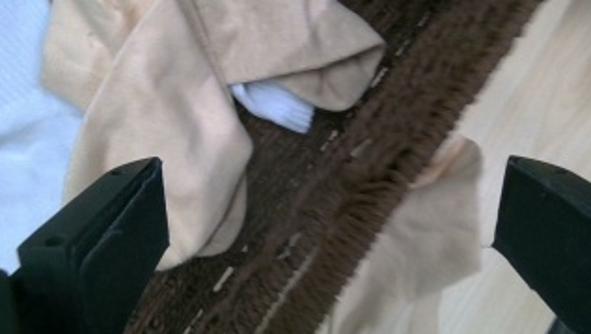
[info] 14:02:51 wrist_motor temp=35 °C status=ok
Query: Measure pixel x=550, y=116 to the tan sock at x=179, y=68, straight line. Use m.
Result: 0.242 metres.
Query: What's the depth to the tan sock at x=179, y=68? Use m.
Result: 0.186 metres.
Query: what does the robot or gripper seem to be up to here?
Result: probably picking up or sorting fabric items
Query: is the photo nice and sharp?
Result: no, it's a bit soft and blurry.
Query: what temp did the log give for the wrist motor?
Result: the log gave 35 °C for the wrist motor.
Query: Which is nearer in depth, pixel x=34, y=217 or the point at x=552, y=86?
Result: Pixel x=34, y=217.
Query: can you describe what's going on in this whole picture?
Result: two dark gripper fingers come in from the left and right edges over some tan, sock-like fabric lying on and beside a shaggy dark brown textile. there's a pale bluish-white cloth on the left and a light wood-look surface on the right. a small bit of white ribbed fabric pokes out near the middle.
